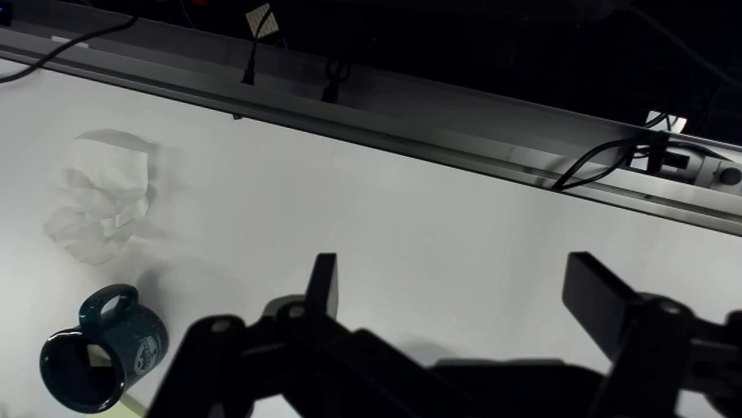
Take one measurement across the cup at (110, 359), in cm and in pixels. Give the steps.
True size ≈ 8.9 cm
Endpoints: (79, 325), (133, 383)
Apparent size = √((133 - 79)² + (383 - 325)²) = 79 px
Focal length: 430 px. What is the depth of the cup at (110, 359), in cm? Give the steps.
Distance = focal length × true size / apparent size = 430 × 8.9 / 79 = 48.4 cm
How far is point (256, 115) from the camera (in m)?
0.496
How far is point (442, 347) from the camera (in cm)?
51.2
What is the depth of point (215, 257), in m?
0.533
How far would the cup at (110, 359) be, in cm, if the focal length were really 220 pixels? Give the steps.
Distance = focal length × true size / apparent size = 220 × 8.9 / 79 = 24.8 cm
